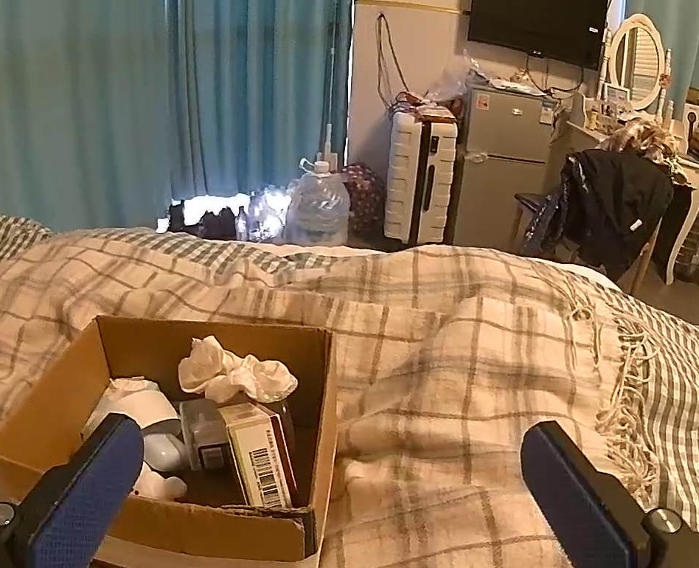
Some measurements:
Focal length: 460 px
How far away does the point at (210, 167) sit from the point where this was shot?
I'd say 8.0 ft.
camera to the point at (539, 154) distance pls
It's 6.3 ft away.
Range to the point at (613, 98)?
Maybe 6.3 ft.
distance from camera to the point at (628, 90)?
Somewhere near 6.3 ft.
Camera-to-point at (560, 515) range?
Approximately 0.3 ft.
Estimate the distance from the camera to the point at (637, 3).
Maybe 5.6 ft.
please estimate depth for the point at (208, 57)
I'd say 7.0 ft.
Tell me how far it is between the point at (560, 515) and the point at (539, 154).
Around 7.0 ft.
